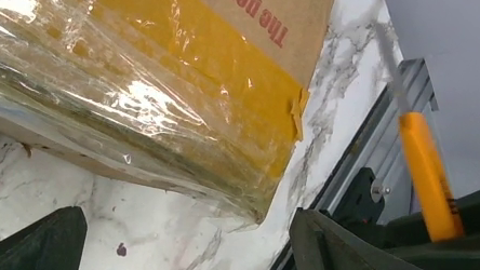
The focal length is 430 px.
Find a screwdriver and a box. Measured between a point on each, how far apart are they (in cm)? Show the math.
Screwdriver: at (425, 165), depth ~ 22.5 cm
Box: at (140, 38), depth ~ 13.1 cm
Gap across the image ~ 14.3 cm
Depth gap = 22.5 - 13.1 = 9.4 cm
Total distance = sqrt(gap across the image**2 + depth gap**2) = sqrt(14.3**2 + 9.4**2) = 17.1 cm
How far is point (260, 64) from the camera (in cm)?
16.5
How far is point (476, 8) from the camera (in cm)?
50.9
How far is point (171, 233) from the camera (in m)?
0.322
